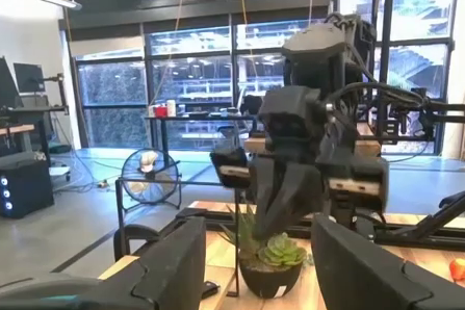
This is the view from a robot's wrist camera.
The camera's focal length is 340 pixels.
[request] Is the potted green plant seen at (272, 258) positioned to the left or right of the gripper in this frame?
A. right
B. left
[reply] A
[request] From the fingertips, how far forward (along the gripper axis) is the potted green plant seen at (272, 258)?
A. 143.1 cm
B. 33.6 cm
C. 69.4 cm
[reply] B
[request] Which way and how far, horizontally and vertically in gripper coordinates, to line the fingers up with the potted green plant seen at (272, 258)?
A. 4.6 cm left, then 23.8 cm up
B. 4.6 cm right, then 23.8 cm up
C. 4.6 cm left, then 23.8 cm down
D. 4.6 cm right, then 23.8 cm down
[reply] D
